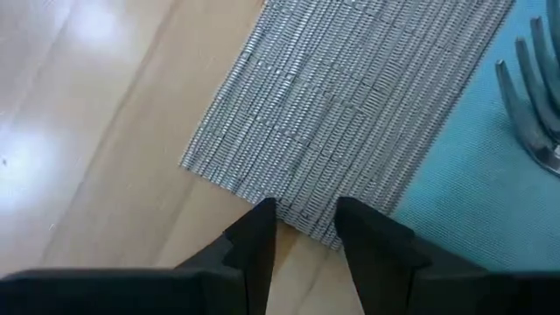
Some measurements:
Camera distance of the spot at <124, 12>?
4.6 in.
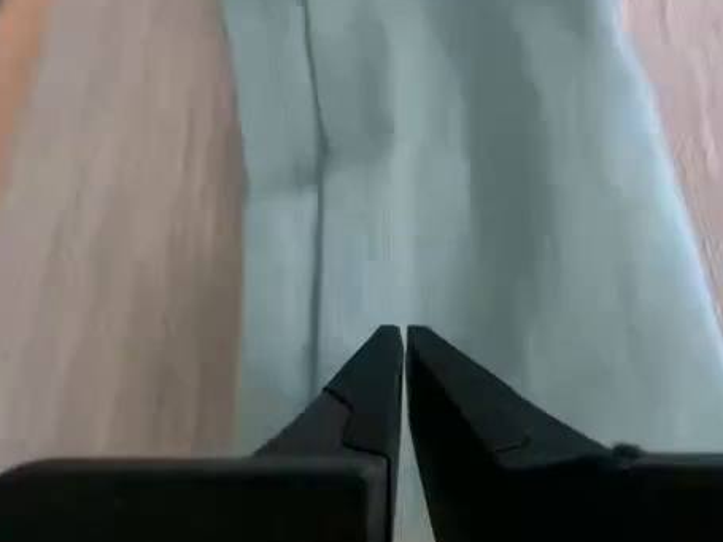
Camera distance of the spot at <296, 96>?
6.9 in.
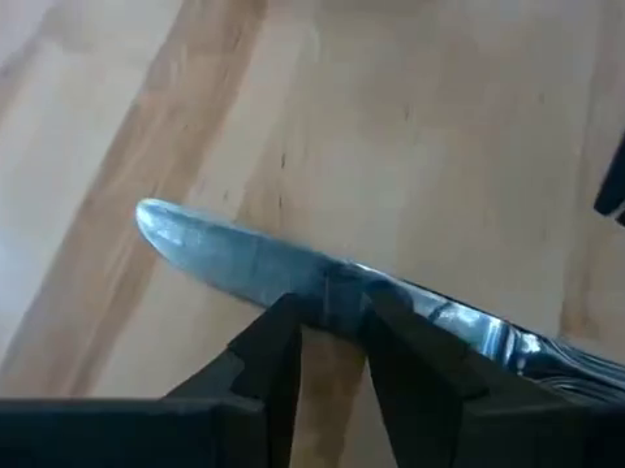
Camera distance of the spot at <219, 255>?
4.4 in.
